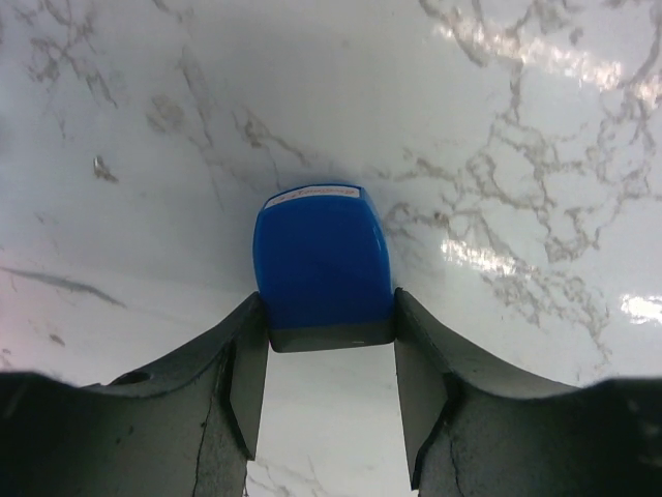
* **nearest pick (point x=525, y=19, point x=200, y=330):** point x=525, y=19
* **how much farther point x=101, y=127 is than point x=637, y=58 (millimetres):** 22
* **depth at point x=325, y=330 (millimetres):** 132
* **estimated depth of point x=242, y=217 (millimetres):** 146
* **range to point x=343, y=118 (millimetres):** 129
